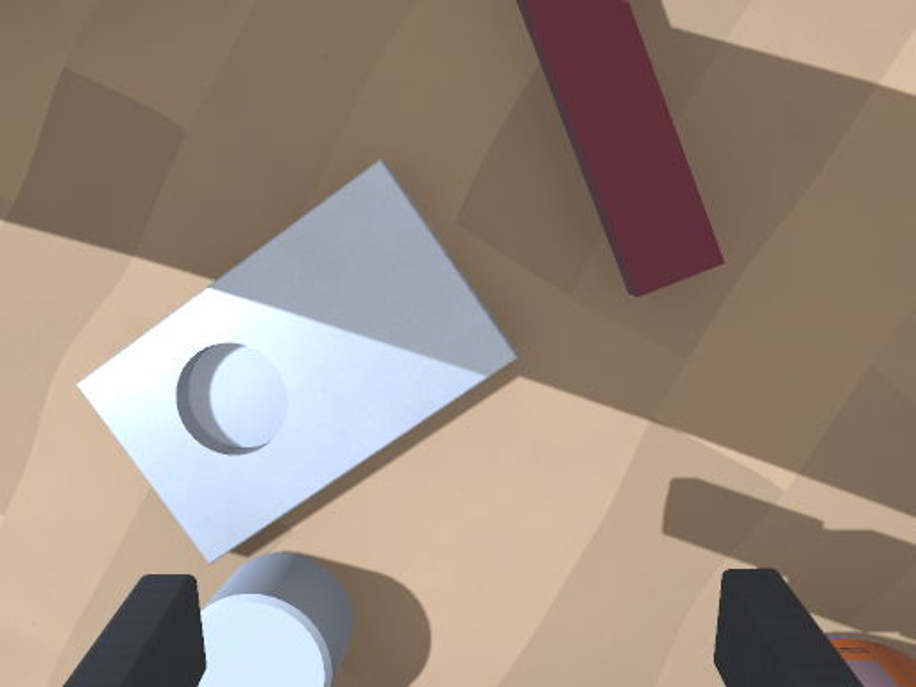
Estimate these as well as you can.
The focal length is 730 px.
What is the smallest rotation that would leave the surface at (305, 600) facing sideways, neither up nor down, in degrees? 0
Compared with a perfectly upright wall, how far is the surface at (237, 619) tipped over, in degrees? 90
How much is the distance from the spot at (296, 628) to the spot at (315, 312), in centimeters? 8
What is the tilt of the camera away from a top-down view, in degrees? 9
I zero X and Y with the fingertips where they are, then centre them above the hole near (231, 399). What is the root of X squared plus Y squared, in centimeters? 7
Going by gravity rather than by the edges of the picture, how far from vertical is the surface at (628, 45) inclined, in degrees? 90
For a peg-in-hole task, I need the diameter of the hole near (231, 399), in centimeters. 3
